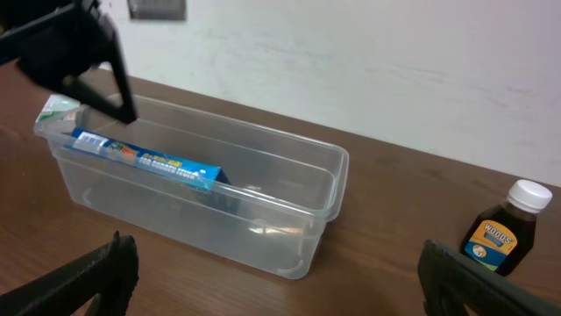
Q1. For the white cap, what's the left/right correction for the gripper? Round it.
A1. 0.24 metres right.

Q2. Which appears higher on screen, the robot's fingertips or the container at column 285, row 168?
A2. The container at column 285, row 168.

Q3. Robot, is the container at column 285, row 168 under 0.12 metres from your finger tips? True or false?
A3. False.

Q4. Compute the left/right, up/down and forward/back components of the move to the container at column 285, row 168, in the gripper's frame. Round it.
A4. 0.01 metres right, 0.09 metres down and 0.24 metres forward.

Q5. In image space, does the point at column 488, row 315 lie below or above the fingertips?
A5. Below.

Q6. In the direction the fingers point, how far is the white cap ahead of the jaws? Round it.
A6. 0.16 metres.

